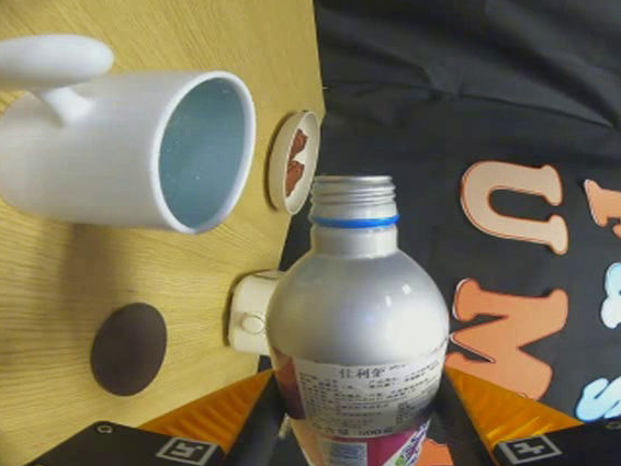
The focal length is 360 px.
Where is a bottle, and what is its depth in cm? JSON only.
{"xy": [357, 310], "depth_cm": 10.4}
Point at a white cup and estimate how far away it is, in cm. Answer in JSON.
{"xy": [151, 118], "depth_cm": 8.3}
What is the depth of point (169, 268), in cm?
29.2
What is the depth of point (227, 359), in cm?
49.0
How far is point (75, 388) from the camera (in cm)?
16.8
